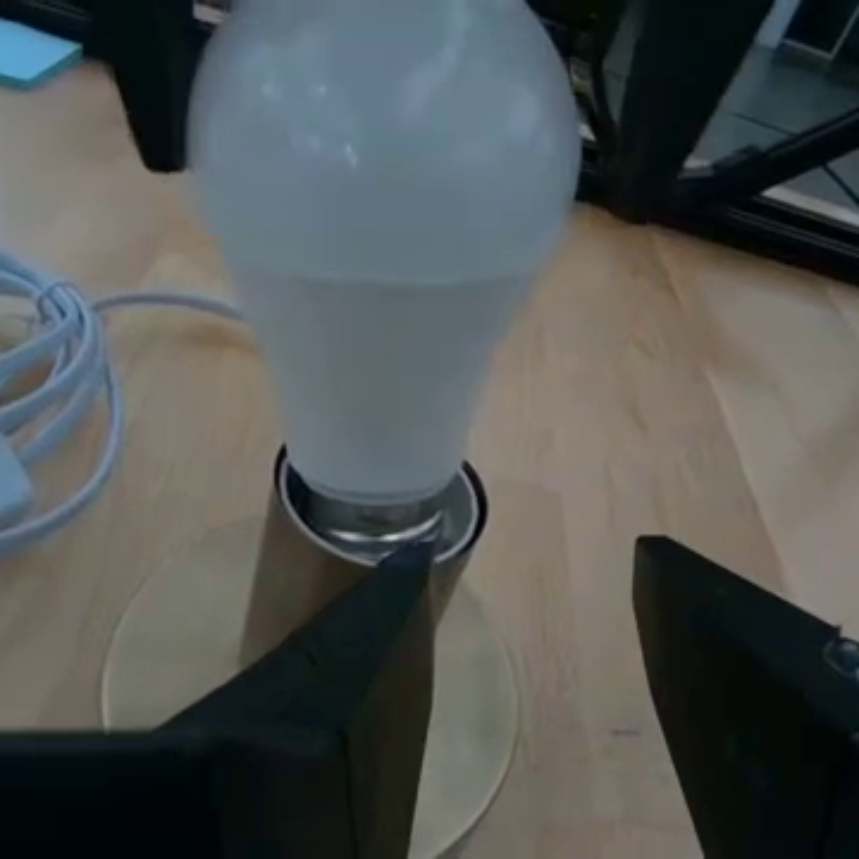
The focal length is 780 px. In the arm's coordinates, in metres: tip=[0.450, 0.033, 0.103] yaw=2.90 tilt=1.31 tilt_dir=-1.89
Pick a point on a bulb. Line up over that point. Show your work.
Bulb: pixel (385, 144)
Where the gripper would land: below the image
Offset right in the image ≈ -0.033 m
Offset up in the image ≈ 0.023 m
Image right, in the arm's axes = (cos(yaw), sin(yaw)) = (cos(2.90), sin(2.90)) = (-0.971, 0.239)
Image up, in the arm's axes = (-sin(yaw), cos(yaw)) = (-0.239, -0.971)
Move = offset right × image right + offset up × image up = -0.033 × (-0.971, 0.239) + 0.023 × (-0.239, -0.971) = (0.027, -0.030) m
New position = tip + move = (0.450, 0.033) + (0.027, -0.030) = (0.477, 0.003) m
Length of the move = √(0.027² + (-0.030)²) = 0.040 m
Lined up before the move (within 0.02 m)? 0.040 ≥ 0.02, so no
